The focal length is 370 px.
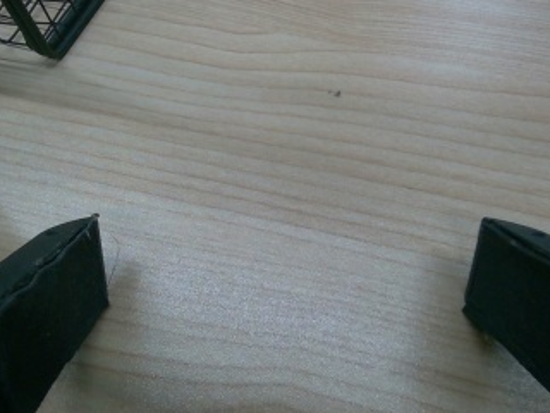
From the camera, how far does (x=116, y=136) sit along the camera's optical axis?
0.383 feet

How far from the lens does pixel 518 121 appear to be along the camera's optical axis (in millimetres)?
127

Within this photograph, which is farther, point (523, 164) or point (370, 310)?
point (523, 164)

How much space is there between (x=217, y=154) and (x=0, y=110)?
7.6 cm

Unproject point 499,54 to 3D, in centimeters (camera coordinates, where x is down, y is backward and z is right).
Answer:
(-5.6, -14.1, 8.2)

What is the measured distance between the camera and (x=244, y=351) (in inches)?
3.57

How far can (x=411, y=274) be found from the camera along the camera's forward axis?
102 millimetres

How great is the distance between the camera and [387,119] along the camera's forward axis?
12.5 cm

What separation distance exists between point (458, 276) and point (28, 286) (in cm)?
9.9

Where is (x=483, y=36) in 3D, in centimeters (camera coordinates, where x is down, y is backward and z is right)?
(-6.4, -14.5, 7.9)

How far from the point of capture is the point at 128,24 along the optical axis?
140 millimetres

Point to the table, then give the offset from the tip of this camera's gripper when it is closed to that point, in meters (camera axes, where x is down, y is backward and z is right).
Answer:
(370,129), offset (-0.031, -0.010, 0.029)

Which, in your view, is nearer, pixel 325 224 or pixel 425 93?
pixel 325 224

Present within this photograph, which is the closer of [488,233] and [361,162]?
[488,233]

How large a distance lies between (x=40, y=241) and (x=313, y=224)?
2.66 inches

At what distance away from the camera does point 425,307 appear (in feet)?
0.32

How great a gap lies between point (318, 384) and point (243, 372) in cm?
1.8

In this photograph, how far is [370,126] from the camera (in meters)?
0.12
